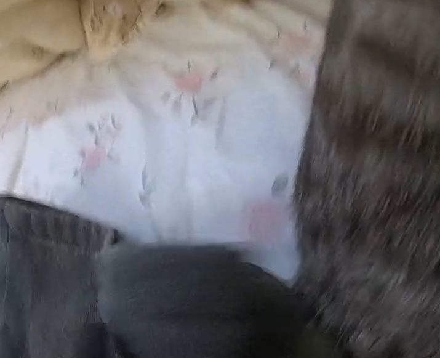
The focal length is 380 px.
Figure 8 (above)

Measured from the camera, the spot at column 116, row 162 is 215mm away.
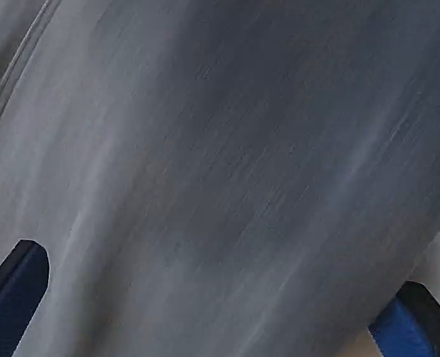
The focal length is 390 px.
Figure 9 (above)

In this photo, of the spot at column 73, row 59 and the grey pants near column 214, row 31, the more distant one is the spot at column 73, row 59.
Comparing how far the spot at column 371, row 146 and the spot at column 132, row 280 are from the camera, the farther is the spot at column 132, row 280.
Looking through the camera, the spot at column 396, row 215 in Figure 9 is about 98mm away.
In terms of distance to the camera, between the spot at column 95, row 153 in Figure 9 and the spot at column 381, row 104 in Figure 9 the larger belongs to the spot at column 95, row 153 in Figure 9.
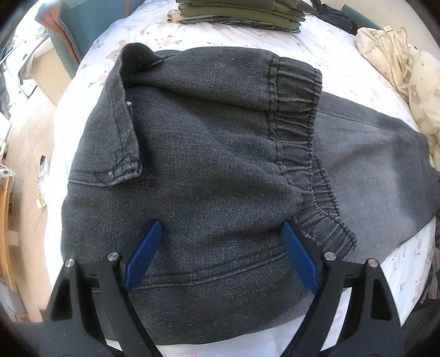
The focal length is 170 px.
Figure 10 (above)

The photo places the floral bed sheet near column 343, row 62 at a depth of 278mm.
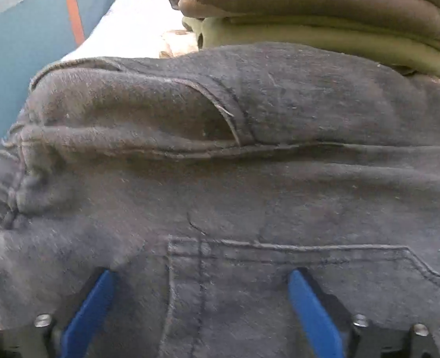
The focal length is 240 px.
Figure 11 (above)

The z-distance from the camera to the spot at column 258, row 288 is 96mm.
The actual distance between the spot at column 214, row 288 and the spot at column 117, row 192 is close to 62mm.
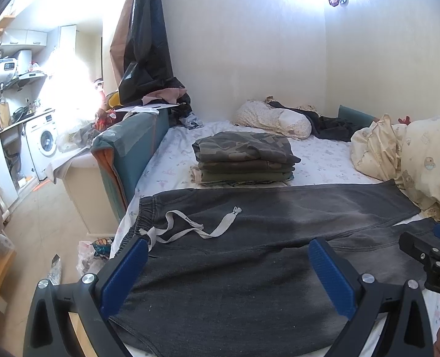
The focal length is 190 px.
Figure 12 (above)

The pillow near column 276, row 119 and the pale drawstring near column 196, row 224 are 1004mm apart.
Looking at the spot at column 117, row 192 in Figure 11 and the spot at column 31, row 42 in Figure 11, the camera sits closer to the spot at column 117, row 192 in Figure 11.
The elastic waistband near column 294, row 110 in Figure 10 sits 119mm from the camera.
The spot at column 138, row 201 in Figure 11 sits 104mm from the camera.
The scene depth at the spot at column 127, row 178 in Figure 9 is 134mm.
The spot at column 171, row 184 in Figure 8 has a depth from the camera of 182mm.
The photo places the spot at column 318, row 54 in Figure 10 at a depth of 269mm.
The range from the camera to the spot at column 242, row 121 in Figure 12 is 1310mm.
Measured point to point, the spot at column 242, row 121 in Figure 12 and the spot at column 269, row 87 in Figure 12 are 493mm apart.
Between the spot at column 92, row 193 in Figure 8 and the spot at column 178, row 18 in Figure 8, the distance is 132mm.
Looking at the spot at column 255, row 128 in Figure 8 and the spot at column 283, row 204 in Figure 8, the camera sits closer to the spot at column 283, row 204 in Figure 8.
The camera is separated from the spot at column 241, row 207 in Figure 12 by 488mm.
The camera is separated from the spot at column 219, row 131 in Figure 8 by 179mm.
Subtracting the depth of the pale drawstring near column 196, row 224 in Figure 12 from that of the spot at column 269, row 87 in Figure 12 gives 1062mm.
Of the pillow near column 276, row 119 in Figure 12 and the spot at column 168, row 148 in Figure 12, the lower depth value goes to the spot at column 168, row 148 in Figure 12.
